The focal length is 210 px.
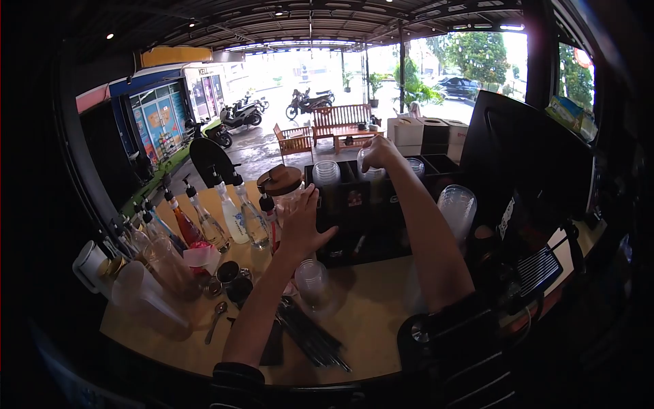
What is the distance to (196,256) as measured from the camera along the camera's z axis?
51.4 cm

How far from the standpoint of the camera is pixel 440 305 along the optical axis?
199 millimetres

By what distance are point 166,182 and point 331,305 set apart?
531.7cm

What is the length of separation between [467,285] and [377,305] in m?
0.318

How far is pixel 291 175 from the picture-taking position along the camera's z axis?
1.770ft

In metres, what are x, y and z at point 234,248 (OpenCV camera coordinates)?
(-0.324, 0.125, 0.641)

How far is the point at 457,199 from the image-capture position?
276 mm

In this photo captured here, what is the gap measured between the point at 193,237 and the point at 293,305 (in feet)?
1.366

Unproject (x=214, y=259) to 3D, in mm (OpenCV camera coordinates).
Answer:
(-361, 148, 561)

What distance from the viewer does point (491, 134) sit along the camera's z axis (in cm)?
35.3

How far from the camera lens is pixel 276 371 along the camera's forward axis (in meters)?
0.349

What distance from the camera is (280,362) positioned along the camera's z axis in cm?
36.3

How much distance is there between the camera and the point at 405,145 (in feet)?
2.443

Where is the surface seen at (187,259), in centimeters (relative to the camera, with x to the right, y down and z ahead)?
(-43.0, 14.5, 50.5)

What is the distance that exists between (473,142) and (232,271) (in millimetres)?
707

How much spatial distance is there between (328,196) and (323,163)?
0.077 metres

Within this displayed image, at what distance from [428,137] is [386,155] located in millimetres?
1337

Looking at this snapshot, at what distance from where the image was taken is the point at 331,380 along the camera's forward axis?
12.93 inches
